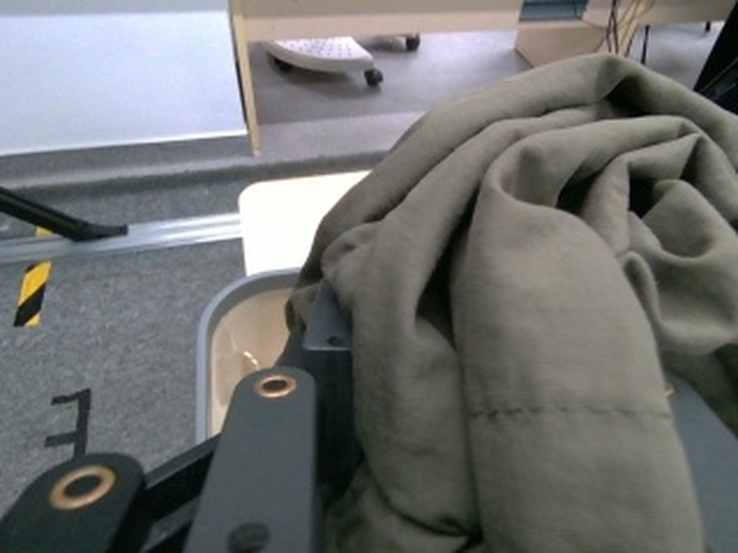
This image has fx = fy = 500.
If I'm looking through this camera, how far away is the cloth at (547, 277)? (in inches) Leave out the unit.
2.7
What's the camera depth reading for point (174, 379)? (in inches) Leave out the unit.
40.1
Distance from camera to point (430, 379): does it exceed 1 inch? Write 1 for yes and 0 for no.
1
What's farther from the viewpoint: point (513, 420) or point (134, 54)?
point (134, 54)
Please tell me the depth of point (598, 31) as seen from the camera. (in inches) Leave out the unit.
60.2
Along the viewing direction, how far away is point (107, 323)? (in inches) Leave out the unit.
43.5
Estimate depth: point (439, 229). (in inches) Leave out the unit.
3.2
